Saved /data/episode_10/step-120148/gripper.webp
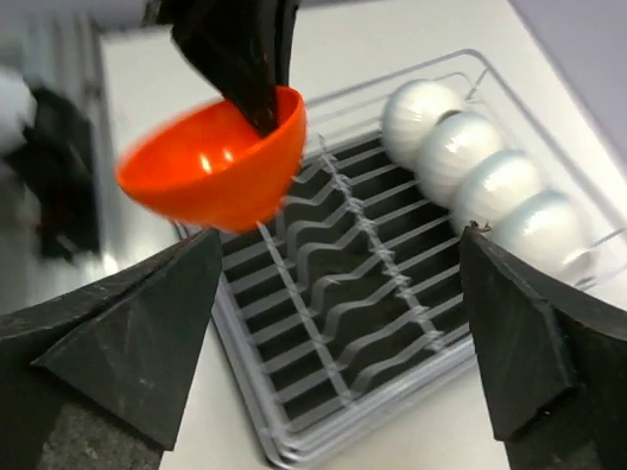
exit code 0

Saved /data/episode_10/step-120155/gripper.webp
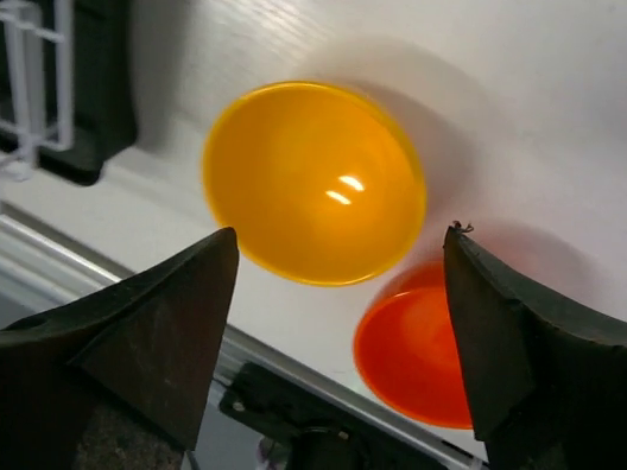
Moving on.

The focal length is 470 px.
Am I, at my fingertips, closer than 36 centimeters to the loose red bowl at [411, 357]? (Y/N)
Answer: Y
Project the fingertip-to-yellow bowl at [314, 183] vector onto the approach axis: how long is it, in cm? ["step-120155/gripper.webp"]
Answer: 9.1 centimeters
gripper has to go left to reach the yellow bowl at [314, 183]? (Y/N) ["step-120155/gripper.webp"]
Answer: Y
